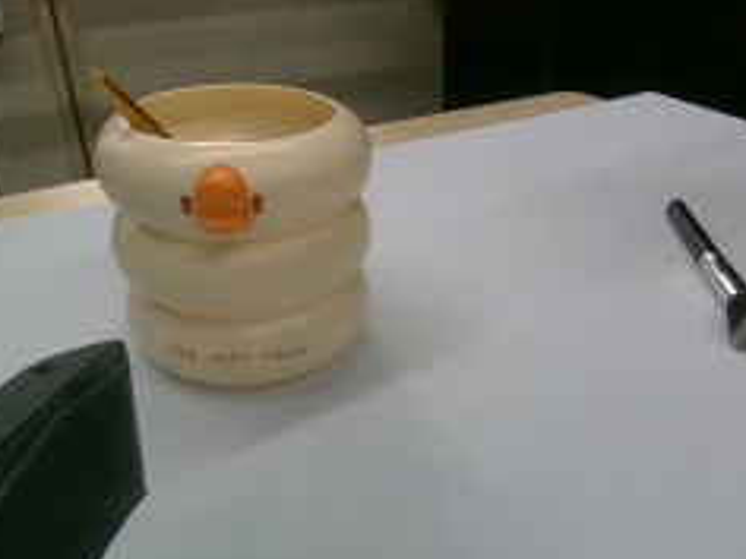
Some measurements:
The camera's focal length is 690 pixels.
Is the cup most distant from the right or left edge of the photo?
right
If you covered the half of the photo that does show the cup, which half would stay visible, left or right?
right
